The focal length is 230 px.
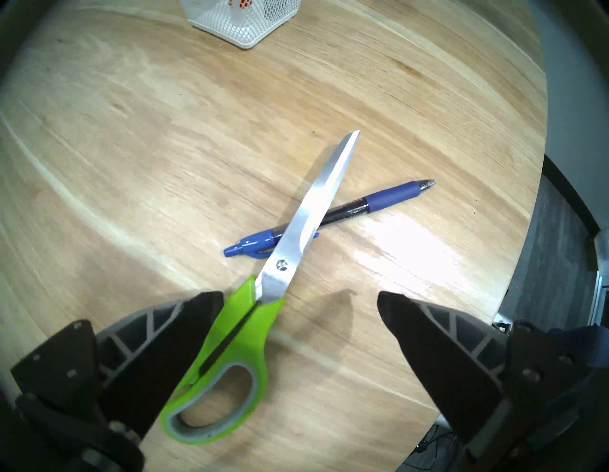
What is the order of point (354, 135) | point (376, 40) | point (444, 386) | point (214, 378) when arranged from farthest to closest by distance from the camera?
point (376, 40) → point (354, 135) → point (214, 378) → point (444, 386)

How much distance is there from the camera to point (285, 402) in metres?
0.13

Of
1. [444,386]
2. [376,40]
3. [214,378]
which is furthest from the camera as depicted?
[376,40]

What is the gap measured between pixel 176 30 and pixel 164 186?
0.14 metres

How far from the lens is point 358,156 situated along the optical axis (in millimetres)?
154

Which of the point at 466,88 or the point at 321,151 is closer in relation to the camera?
the point at 321,151

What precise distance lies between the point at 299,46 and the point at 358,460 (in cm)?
29.9

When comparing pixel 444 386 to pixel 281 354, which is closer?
pixel 444 386

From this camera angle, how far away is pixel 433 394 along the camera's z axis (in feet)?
0.22

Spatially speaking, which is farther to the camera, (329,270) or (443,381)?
(329,270)

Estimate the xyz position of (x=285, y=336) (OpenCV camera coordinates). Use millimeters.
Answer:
(-10, 59, 132)

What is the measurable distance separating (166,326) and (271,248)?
70 mm

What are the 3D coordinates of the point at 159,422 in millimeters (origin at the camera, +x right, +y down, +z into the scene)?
(-88, 115, 115)

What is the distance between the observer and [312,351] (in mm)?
132

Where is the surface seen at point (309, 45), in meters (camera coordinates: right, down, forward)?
(0.005, -0.150, 0.166)

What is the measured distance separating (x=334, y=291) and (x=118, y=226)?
5.52 inches

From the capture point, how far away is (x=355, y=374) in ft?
0.43

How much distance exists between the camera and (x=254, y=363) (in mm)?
115

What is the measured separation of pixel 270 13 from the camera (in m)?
0.14

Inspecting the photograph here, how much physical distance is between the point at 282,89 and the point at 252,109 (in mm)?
27

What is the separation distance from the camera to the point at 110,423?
0.04m

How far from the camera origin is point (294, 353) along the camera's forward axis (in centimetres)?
13.1

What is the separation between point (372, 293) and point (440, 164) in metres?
0.11
